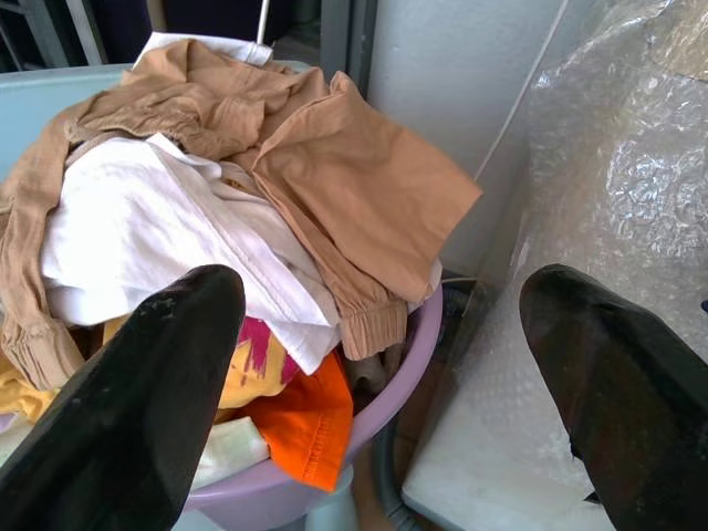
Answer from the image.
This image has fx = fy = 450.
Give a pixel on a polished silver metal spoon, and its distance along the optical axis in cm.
No polished silver metal spoon in view, so I can't say.
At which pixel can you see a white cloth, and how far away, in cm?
(143,233), 21.9 cm
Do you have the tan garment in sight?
Yes
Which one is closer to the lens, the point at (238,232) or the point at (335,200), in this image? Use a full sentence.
Of the point at (335,200) and the point at (238,232), the one nearer the lens is the point at (238,232).
